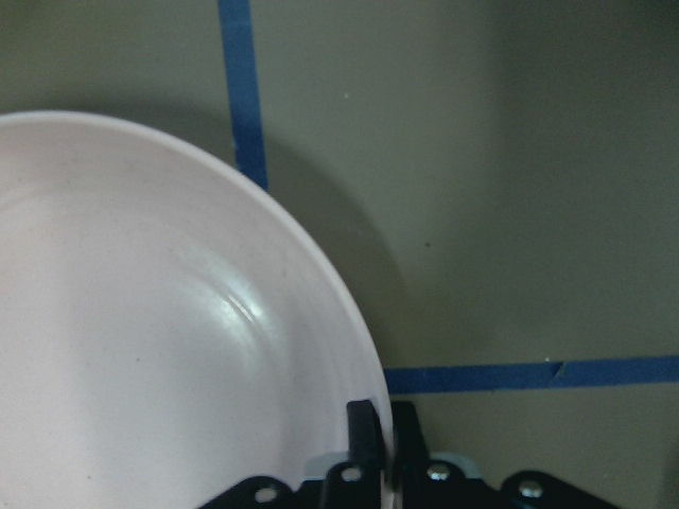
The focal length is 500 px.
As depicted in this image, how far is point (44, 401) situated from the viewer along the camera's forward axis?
0.618 feet

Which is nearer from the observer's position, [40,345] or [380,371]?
[380,371]

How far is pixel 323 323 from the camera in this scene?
17.0cm

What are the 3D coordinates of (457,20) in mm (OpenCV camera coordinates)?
(35, -75, 159)

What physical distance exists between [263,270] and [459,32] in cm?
10.2

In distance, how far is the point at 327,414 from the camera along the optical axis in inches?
6.95

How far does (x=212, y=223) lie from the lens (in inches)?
6.71

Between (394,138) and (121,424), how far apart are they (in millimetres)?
148

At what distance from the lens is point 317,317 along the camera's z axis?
0.170m

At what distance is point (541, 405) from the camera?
0.617 feet

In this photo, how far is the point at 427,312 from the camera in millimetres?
183

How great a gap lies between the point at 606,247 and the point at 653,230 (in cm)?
1.7

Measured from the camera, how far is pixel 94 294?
182mm

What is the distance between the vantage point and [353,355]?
165 millimetres

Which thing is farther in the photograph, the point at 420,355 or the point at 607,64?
the point at 420,355

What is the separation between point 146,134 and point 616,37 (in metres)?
0.151

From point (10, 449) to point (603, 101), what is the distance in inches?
9.86

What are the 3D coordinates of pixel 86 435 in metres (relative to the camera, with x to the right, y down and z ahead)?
(-0.101, 0.070, 0.191)

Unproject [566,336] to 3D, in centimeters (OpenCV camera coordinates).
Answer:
(8.0, 3.1, 18.3)

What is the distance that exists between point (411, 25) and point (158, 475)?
18.8cm
